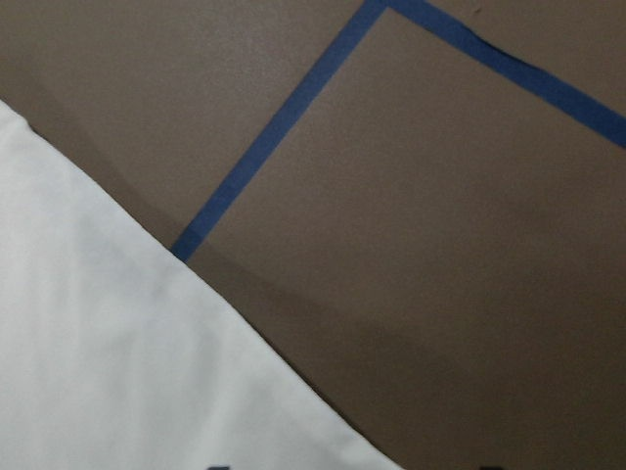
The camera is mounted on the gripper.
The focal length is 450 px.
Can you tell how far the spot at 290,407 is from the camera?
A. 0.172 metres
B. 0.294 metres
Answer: A.
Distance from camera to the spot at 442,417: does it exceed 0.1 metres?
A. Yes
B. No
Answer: A.
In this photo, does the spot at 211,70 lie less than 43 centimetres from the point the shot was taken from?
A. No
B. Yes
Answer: B.
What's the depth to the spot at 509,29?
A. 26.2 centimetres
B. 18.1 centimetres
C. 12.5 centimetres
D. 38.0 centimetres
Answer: B.
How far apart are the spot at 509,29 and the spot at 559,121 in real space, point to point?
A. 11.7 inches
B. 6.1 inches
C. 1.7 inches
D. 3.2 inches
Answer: C.
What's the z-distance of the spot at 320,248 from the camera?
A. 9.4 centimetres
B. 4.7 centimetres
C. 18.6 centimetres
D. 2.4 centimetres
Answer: C.
